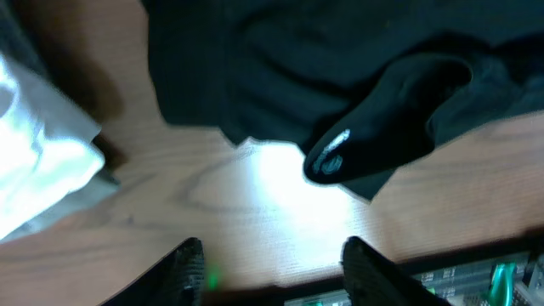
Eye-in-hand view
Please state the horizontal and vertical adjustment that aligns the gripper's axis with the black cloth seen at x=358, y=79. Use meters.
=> Correction is 0.070 meters right and 0.027 meters up.
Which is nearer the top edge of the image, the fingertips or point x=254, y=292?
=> The fingertips are nearer the top of the image than point x=254, y=292.
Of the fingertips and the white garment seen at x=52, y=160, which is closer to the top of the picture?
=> The white garment seen at x=52, y=160 is nearer the top of the picture than the fingertips.
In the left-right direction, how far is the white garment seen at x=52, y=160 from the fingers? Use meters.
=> Roughly 0.143 meters left for the white garment.
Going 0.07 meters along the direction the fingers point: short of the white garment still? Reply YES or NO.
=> YES.
